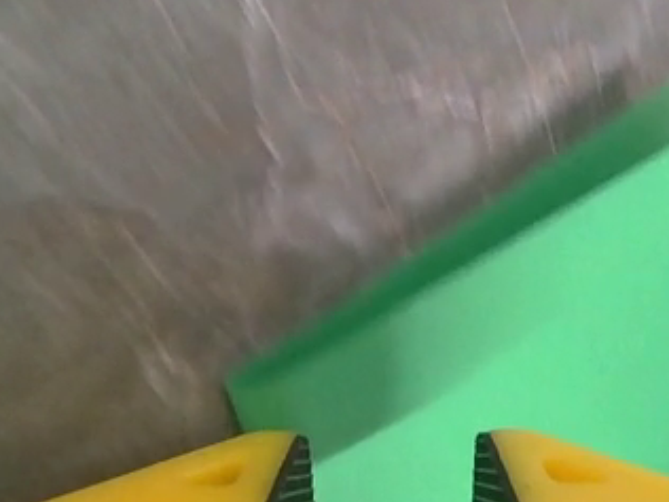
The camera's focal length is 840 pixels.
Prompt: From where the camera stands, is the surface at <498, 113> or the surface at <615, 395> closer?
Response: Pretty sure it's the surface at <498, 113>.

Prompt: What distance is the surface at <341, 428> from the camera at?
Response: 10.0 cm from the camera.

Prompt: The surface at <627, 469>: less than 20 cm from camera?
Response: Yes.

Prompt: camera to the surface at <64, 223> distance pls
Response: Around 7.8 cm.

